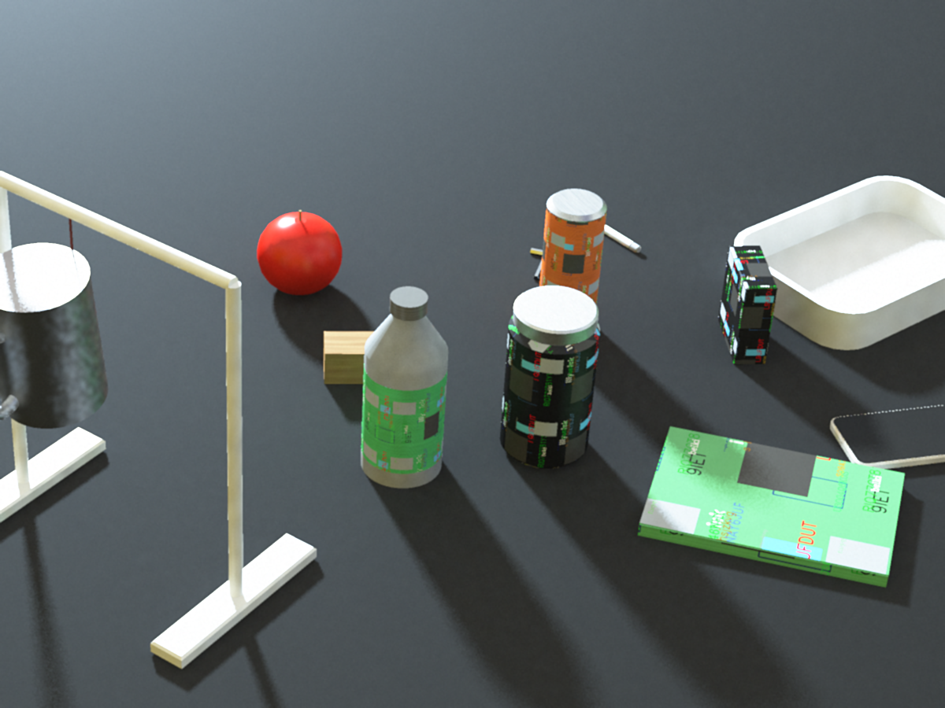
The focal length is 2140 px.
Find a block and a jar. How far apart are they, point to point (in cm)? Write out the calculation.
Block: at (344, 356), depth ≈ 185.5 cm
Jar: at (550, 377), depth ≈ 172.8 cm
Difference across the image ≈ 17.4 cm
Depth difference = 185.5 - 172.8 = 12.7 cm
Total distance = √(difference across the image² + depth difference²) = √(17.4² + 12.7²) = 21.5 cm
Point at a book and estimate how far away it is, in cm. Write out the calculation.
Position in the image: (774, 506)
Edges: (653, 481), (894, 530)
Apparent size = √((894 - 653)² + (530 - 481)²) = 246 px
Physical size ≈ 19.9 cm
Distance from the camera = focal length · physical size / apparent size = 2140 · 19.9 / 246 = 173.1 cm
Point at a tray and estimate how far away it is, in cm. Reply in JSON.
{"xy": [857, 261], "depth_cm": 207.9}
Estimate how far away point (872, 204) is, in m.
2.150
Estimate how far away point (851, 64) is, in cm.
243.0
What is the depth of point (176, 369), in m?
1.875
